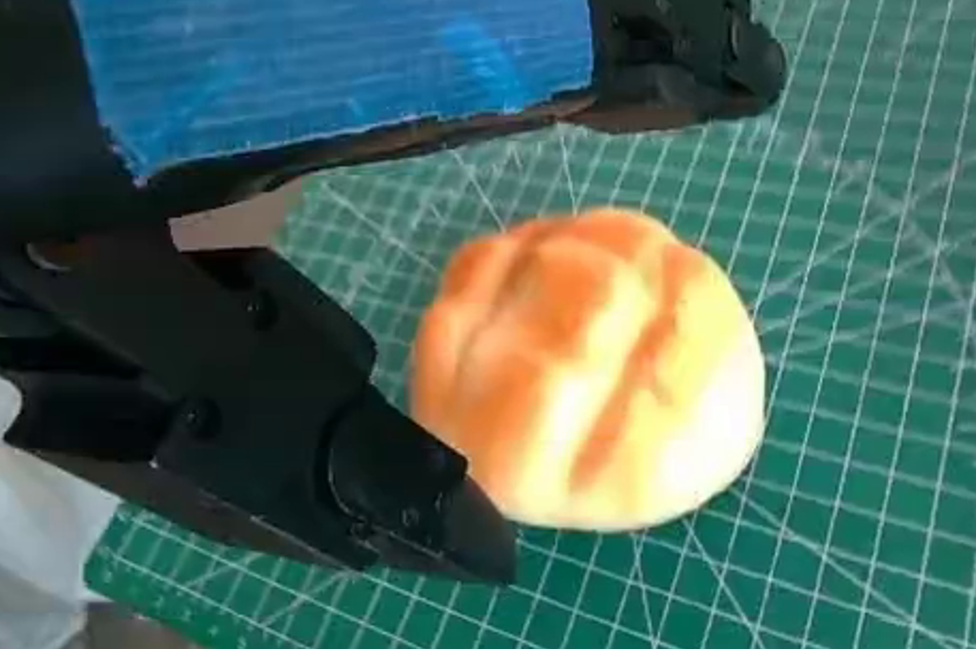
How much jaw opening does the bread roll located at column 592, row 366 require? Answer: 7.6 cm
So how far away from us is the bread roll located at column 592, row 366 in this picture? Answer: 16.7 cm
